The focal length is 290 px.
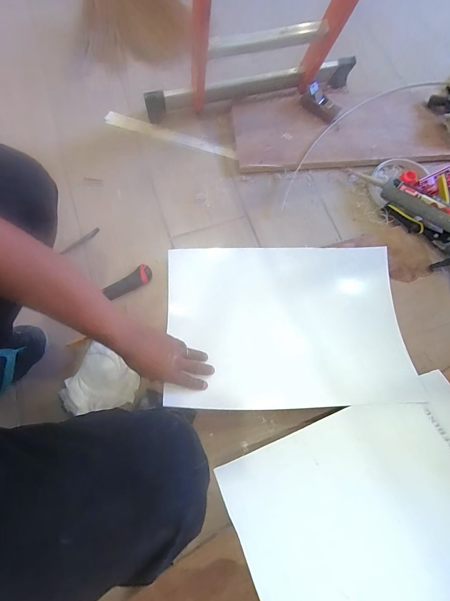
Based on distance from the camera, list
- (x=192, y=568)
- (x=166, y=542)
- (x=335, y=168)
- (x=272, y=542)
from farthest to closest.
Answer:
(x=335, y=168)
(x=192, y=568)
(x=272, y=542)
(x=166, y=542)

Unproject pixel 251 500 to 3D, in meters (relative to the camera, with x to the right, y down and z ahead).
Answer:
(0.042, 0.314, 0.460)

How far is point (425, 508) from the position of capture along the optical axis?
0.47m

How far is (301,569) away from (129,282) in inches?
22.91

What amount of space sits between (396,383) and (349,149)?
0.61 meters

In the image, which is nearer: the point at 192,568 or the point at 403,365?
the point at 192,568

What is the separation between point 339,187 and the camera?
76.9 centimetres

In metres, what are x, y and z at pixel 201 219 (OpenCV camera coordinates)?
(-0.058, -0.201, 0.727)

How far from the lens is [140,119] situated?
2.601 ft

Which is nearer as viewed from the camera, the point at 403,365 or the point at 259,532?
the point at 259,532

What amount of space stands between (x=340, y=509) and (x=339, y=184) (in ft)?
2.35

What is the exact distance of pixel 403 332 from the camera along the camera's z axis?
67.2 centimetres

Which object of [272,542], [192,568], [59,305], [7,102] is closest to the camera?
[59,305]

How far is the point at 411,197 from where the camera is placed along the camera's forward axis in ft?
2.30

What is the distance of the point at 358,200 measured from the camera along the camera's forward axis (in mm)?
755

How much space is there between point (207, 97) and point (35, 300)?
70.4 cm

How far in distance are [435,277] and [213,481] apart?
0.69 metres

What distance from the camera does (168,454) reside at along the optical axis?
276 millimetres

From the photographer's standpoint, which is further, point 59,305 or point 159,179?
point 159,179

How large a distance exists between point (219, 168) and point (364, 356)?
568 mm

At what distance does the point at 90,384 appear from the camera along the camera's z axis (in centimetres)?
59.6

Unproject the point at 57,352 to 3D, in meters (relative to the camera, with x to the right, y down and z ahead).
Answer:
(-0.362, 0.113, 0.634)

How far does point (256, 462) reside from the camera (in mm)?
495
